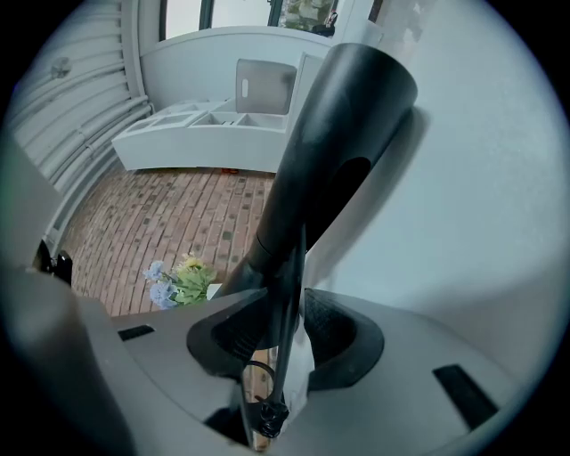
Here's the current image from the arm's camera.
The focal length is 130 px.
the spot at pixel (184, 284) depth = 27.1 centimeters
the spot at pixel (246, 205) range from camera = 66.9 centimeters
measured depth of the spot at pixel (292, 112) = 48.5 centimeters
measured depth of the spot at pixel (202, 238) = 53.0 centimeters
depth reading for the spot at pixel (204, 288) = 31.6 centimeters
extra camera distance the spot at pixel (172, 178) compared to the spot at pixel (202, 234) = 14.2 centimeters
